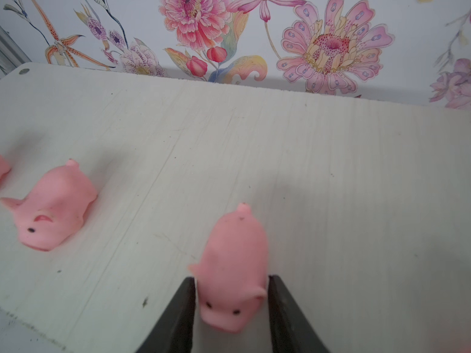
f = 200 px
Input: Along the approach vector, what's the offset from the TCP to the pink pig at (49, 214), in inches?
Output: 1
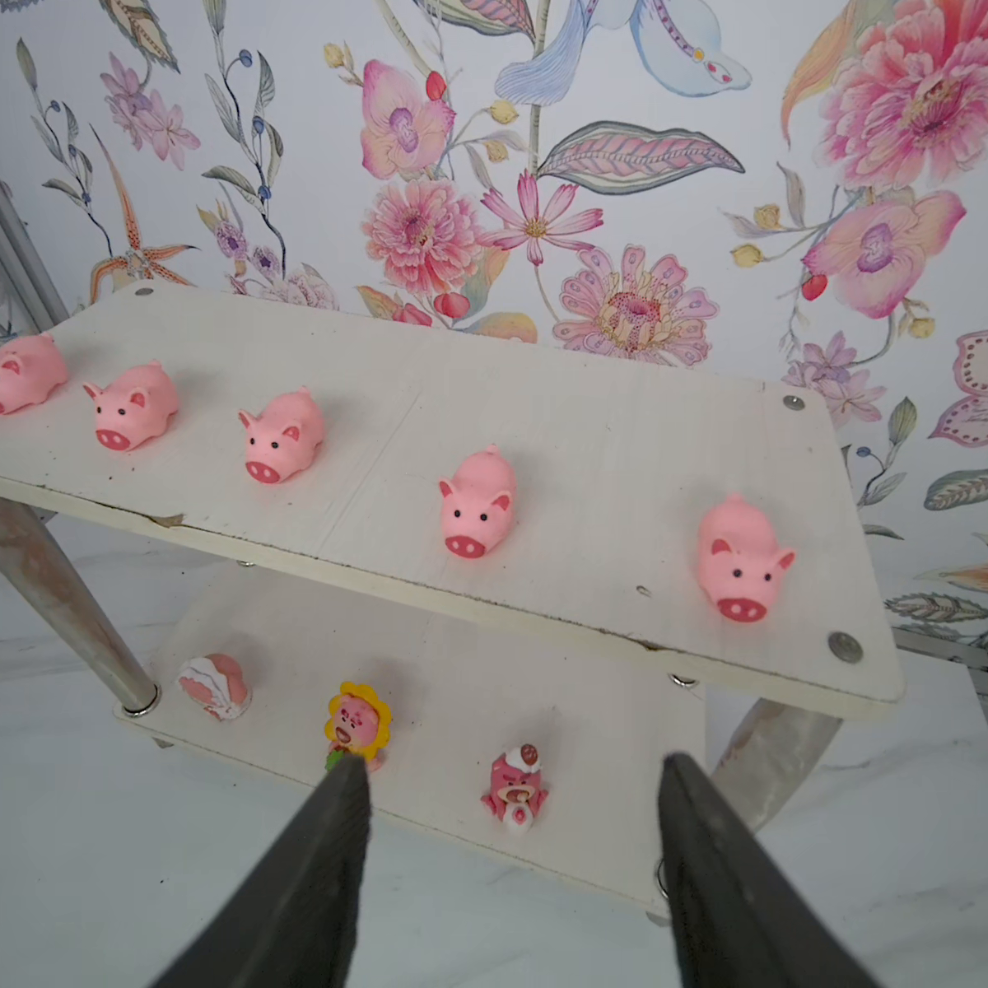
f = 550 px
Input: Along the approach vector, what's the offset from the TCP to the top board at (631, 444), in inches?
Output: 8
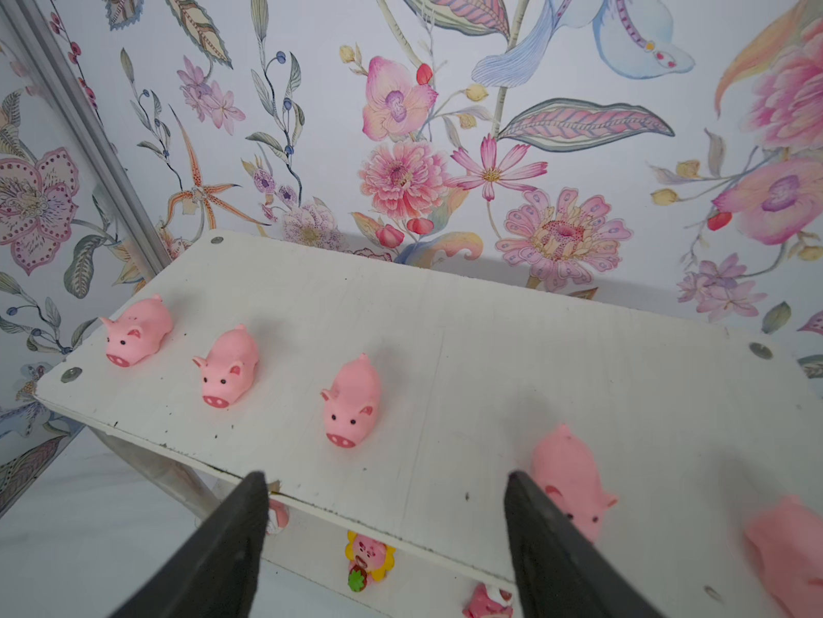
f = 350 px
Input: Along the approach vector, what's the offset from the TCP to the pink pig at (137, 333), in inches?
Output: 5
